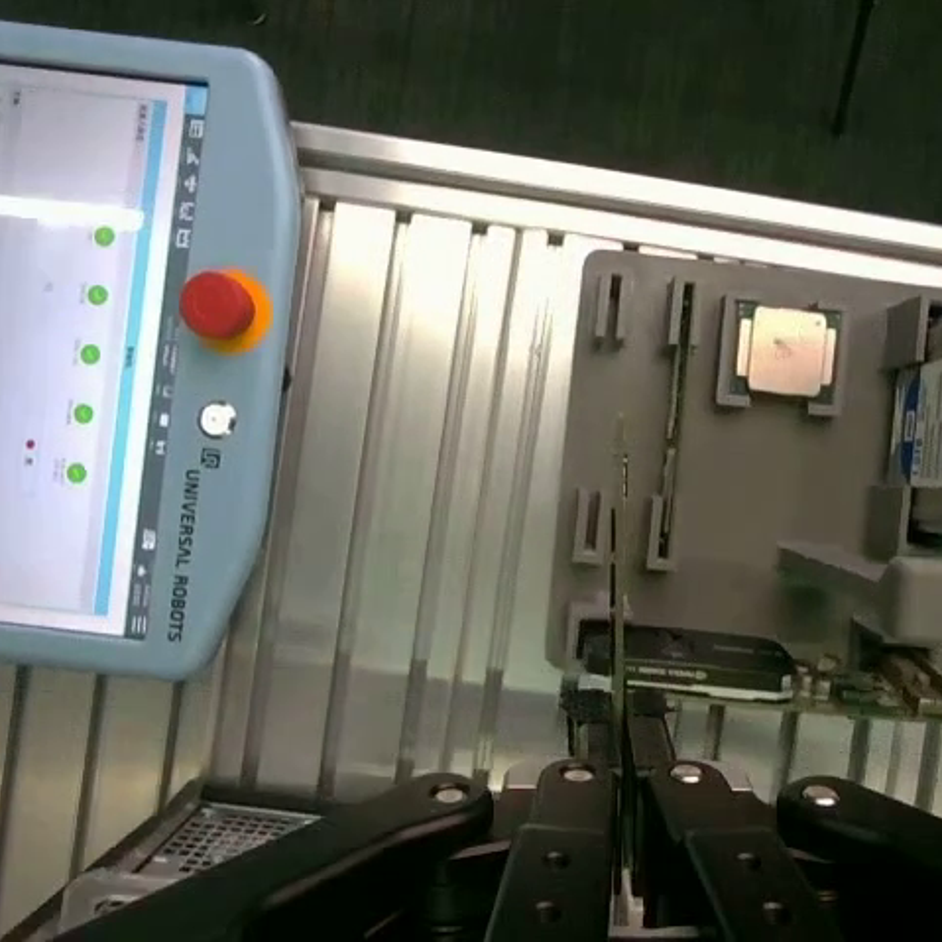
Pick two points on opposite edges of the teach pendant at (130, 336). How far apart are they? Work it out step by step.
Actual size ≈ 29.5 cm
Endpoints: (130, 38), (130, 673)
Size in pixels = 673 - 38 = 635 px
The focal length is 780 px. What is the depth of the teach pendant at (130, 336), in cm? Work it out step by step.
Distance = focal length × actual size / size in pixels = 780 × 29.5 / 635 = 36.2 cm
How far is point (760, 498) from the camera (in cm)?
40.0
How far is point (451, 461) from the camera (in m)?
0.403
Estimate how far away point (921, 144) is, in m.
1.272
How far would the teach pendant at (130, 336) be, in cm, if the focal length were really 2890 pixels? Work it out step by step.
Distance = focal length × actual size / size in pixels = 2890 × 29.5 / 635 = 134.3 cm
